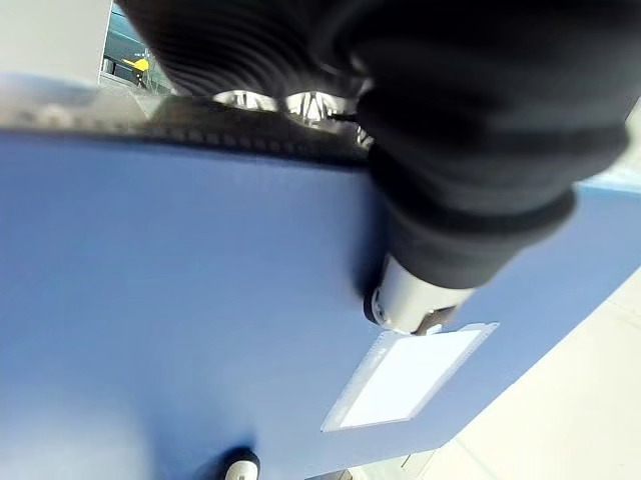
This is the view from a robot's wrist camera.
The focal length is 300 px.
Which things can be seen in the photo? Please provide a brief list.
Black ribbed gripper part, blue panel, white label
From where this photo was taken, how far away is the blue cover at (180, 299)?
8.4cm
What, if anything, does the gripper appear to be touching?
The gripper appears to be touching a flat blue object with a white label.
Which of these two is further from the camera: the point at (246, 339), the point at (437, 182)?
The point at (246, 339)
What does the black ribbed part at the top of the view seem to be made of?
Rubber or flexible plastic
